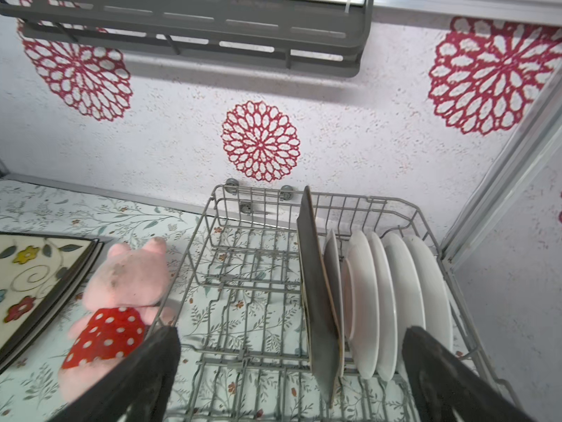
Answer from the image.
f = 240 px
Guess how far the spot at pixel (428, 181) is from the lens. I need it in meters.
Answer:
Approximately 0.469 m
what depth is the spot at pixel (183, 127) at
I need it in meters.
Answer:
Approximately 0.511 m
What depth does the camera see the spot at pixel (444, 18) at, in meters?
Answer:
Approximately 0.311 m
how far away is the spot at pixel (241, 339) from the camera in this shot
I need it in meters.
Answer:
Approximately 0.381 m
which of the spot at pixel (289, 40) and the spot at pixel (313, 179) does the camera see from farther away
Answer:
The spot at pixel (313, 179)
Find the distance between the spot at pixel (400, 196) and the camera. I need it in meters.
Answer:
Approximately 0.502 m
